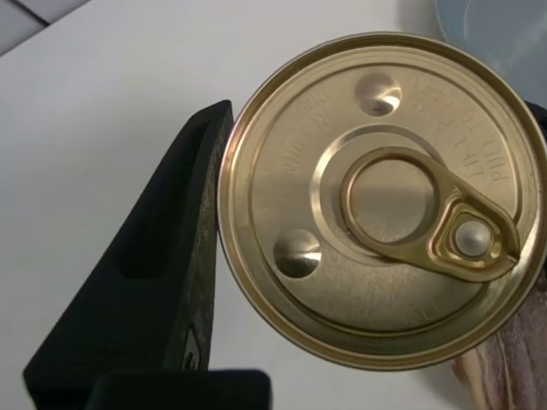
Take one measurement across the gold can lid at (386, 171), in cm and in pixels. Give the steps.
Actual span ≈ 6.3 cm
Opposite edges: (386, 33), (386, 369)
Span in the image = 369 - 33 = 336 px
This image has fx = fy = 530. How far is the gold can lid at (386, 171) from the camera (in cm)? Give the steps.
Depth = focal length * actual span / span in the image = 530 * 6.3 / 336 = 9.9 cm
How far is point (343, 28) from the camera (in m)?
0.28
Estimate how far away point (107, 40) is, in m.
0.28
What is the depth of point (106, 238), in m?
0.26
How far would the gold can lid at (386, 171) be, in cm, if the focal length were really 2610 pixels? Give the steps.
Depth = focal length * actual span / span in the image = 2610 * 6.3 / 336 = 48.9 cm
